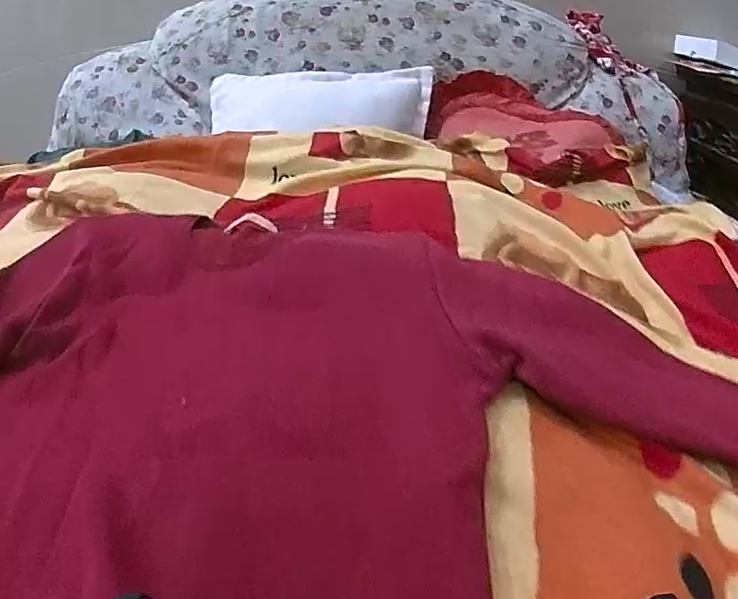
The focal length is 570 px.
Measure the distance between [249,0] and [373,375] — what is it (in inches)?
40.54

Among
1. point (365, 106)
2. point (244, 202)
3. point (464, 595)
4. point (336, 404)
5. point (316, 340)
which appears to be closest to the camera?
point (464, 595)

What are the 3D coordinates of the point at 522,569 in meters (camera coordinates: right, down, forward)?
(0.072, 0.123, 0.233)

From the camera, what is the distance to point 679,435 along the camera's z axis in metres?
0.30

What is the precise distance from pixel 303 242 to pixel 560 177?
0.60m

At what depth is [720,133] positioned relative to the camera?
114.7 centimetres

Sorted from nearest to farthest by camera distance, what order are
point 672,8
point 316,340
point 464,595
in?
point 464,595, point 316,340, point 672,8

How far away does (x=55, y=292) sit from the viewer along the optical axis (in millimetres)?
405

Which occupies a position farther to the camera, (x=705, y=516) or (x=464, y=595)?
(x=705, y=516)

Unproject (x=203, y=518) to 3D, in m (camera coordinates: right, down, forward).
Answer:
(-0.080, 0.101, 0.245)

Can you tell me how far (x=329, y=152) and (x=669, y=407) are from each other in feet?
1.68

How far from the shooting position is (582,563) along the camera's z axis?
0.23m

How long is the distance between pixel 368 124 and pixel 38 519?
2.833 feet

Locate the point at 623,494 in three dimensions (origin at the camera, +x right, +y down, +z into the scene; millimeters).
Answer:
(140, 101, 271)

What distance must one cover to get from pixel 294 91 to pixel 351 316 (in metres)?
0.77

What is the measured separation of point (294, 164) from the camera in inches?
27.32

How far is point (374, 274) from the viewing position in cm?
39.6

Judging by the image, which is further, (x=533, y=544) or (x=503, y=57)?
(x=503, y=57)

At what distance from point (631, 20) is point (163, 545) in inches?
61.87

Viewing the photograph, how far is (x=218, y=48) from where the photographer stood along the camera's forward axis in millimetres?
1049

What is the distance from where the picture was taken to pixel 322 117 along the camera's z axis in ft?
3.20

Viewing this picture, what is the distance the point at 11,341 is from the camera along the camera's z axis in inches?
14.32

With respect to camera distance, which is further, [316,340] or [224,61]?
[224,61]
